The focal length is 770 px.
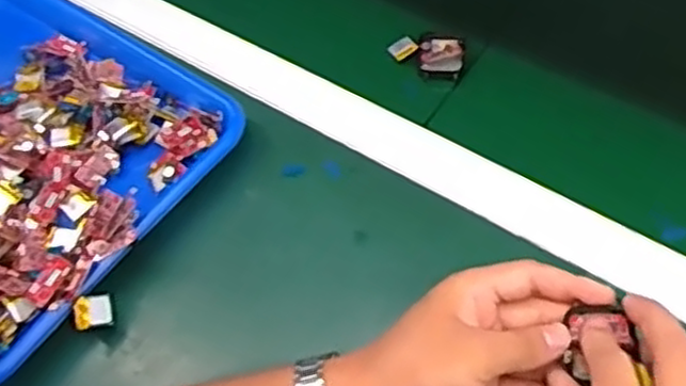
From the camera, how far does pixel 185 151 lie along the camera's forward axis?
1.767 ft

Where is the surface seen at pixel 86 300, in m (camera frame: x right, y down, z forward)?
(-0.152, 0.063, 0.474)

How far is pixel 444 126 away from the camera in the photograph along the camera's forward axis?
56.1 cm

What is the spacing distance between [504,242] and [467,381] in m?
0.129

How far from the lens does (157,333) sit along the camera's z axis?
495 millimetres

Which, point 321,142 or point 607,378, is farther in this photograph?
point 321,142

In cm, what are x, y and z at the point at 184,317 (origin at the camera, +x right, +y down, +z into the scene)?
(-9.9, 7.7, 49.7)

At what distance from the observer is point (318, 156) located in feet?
1.786

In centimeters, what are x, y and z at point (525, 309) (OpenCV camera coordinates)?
(10.0, 6.3, 42.2)

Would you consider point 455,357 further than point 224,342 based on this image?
No

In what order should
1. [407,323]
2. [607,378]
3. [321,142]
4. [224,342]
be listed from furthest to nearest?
[321,142], [224,342], [407,323], [607,378]

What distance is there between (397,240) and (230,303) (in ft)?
0.373

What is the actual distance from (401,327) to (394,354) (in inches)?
0.63

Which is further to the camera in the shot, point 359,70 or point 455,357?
point 359,70

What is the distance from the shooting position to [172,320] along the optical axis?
19.56 inches

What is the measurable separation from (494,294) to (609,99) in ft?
0.841

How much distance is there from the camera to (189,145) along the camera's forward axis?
0.538m

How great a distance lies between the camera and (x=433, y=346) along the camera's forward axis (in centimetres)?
38.2

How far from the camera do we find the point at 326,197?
532 millimetres

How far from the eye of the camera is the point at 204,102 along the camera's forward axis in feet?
1.879

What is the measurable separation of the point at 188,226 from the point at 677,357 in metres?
0.305

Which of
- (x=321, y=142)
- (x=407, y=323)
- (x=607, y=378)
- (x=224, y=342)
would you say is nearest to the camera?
(x=607, y=378)

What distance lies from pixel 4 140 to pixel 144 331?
0.556 ft
